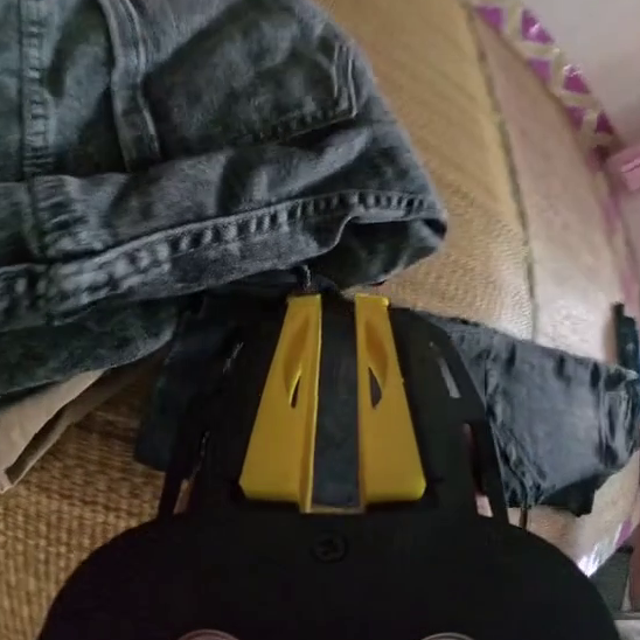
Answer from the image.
Input: Looking at this photo, is the surface at (447, 312) or the surface at (124, 258) farther from where the picture was taken? Use a full sentence.
Output: As for the surface at (447, 312) and the surface at (124, 258), the farther away is the surface at (447, 312).
Input: Estimate depth: the surface at (105, 294). I need it in cm. Tell me briefly.
Output: The depth of the surface at (105, 294) is 12.9 centimeters.
Input: How far is the surface at (158, 105) from where the picture was taken, in cm? Use a full sentence.
Output: Along the camera's viewing axis, the surface at (158, 105) is 16.7 centimeters out.
Input: Checking: how far is the surface at (287, 280) from my camera right now, in cm? Use a full sentence.
Output: By my estimate, the surface at (287, 280) is 23.2 centimeters from the camera.
Input: Pick the farther one: the surface at (137, 405) or the surface at (563, 139). Use a full sentence.
Output: Checking the surface at (137, 405) against the surface at (563, 139), the farther from the camera turns out to be the surface at (563, 139).
